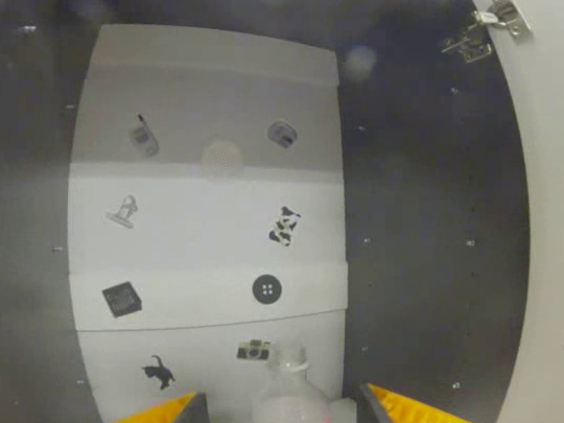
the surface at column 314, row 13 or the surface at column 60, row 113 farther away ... The surface at column 314, row 13
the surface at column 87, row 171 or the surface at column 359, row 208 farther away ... The surface at column 359, row 208
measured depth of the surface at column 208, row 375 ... 372 millimetres
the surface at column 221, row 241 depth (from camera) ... 399 millimetres
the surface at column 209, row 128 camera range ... 411 millimetres
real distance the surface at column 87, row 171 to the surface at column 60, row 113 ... 100 millimetres
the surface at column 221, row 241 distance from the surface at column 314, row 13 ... 352 millimetres
